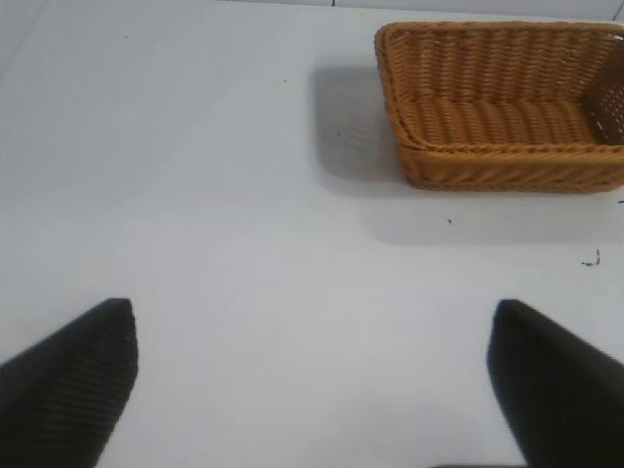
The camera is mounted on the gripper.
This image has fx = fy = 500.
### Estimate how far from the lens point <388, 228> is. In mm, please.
About 418 mm.

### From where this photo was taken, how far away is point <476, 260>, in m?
About 0.402 m.

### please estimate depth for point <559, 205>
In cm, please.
About 43.9 cm.

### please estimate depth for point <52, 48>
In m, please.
About 0.542 m.

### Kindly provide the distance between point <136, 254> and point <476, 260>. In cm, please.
About 26.8 cm.

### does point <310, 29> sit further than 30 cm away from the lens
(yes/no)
Yes.

